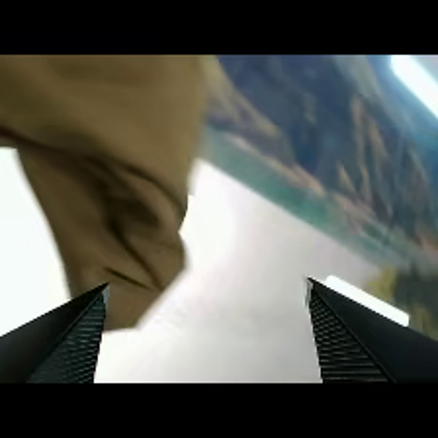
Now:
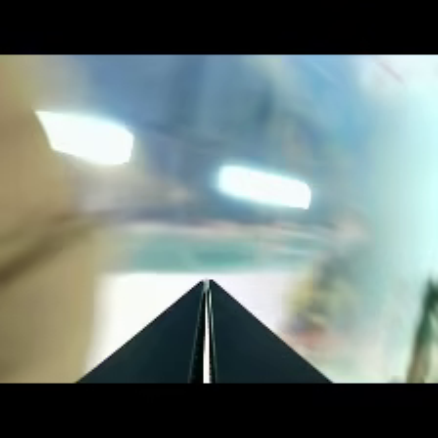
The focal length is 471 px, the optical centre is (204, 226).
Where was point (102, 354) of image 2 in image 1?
[190, 221]
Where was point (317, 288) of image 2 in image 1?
[395, 287]
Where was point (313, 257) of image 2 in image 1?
[395, 252]
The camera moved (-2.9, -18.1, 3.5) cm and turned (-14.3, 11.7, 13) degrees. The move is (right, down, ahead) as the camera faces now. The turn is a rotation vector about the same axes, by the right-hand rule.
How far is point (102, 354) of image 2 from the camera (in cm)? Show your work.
Match in image 1: (190, 221)
Lens distortion: small
With the camera's turn undone = (190, 221) rotated by (14.3, -11.7, -13) degrees = (75, 114)
Parallax in y = 114 - 354 = -240 px
Pixels from centre = 114 - 226 = -112 px
Depth = (focal length × move down - pixels from centre × move ahead) / parallax = (471 × (-18.1) - (-112) × 3.5) / (-240) = (-8525.1 - (-392)) / (-240) = -8133.1 / (-240) = 33.9 cm
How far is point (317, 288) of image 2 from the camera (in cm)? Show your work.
Match in image 1: (395, 287)
Lens distortion: small
With the camera's turn undone = (395, 287) rotated by (14.3, -11.7, -13) degrees = (287, 137)
Parallax in y = 137 - 288 = -151 px
Pixels from centre = 137 - 226 = -89 px
Depth = (focal length × move down - pixels from centre × move ahead) / parallax = (471 × (-18.1) - (-89) × 3.5) / (-151) = (-8525.1 - (-311.5)) / (-151) = -8213.6 / (-151) = 54.4 cm
